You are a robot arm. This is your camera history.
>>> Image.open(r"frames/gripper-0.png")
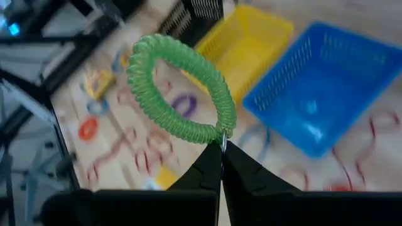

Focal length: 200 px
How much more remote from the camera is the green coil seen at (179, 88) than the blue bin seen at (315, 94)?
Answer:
11.5 centimetres
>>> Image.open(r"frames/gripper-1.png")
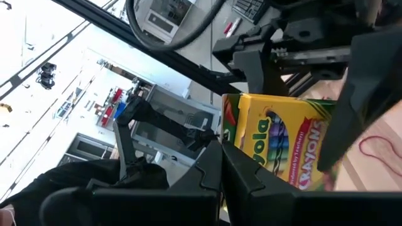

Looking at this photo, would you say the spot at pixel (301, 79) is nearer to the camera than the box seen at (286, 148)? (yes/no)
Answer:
No
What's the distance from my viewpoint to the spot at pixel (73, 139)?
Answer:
404.9 centimetres
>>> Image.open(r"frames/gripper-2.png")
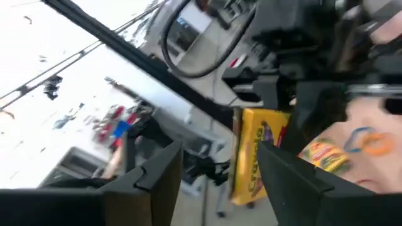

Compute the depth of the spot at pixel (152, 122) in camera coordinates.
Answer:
72.9 centimetres
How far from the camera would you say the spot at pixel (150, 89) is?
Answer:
415.1 centimetres
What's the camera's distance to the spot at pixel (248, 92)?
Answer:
25.3 centimetres
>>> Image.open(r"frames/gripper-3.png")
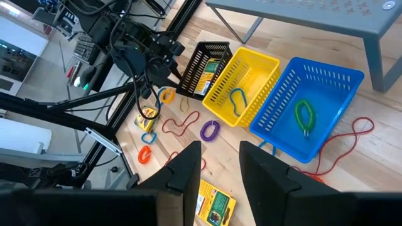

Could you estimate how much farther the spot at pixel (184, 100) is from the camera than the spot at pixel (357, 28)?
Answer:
38.5 centimetres
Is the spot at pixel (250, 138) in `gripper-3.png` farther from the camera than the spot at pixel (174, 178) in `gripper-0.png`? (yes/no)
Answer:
Yes
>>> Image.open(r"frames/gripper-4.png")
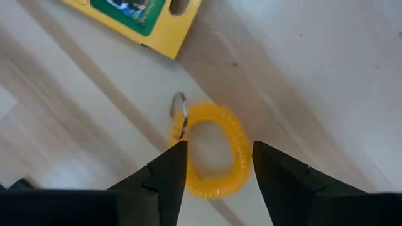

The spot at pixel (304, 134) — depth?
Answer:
11.2 centimetres
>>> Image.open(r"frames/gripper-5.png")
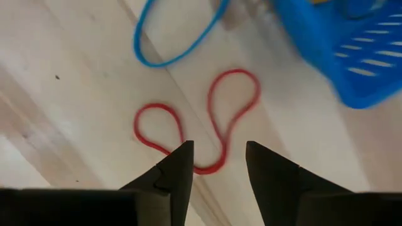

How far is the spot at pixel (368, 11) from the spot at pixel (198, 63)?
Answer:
10.3 centimetres
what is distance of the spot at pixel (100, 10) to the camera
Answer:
12.5 centimetres
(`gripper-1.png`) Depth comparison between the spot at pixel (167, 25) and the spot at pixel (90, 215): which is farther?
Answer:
The spot at pixel (167, 25)
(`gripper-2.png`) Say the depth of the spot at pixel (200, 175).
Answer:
80.0 centimetres
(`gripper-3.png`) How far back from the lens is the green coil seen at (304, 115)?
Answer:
36.5 centimetres
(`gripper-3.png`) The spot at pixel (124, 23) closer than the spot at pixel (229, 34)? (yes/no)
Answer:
Yes
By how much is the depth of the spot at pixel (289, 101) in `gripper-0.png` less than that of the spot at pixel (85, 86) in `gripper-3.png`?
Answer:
69.6 centimetres
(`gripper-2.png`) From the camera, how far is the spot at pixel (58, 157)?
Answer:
356.7 centimetres
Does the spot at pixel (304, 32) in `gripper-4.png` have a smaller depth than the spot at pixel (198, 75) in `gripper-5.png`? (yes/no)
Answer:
Yes
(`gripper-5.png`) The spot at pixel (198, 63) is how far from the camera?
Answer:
13.3 centimetres
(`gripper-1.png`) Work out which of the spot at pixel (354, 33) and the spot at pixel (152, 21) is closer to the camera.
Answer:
The spot at pixel (354, 33)
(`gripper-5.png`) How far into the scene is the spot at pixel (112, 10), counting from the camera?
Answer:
12.5 centimetres
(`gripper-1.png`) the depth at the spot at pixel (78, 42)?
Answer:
379.3 centimetres
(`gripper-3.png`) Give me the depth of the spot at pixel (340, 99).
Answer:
33.7 centimetres
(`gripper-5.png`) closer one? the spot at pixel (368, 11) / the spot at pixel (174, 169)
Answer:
The spot at pixel (174, 169)
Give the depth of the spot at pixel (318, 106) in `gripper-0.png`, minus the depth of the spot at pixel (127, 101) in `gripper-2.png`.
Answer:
-372.0 centimetres
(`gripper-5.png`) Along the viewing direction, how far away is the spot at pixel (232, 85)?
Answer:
13.7 centimetres
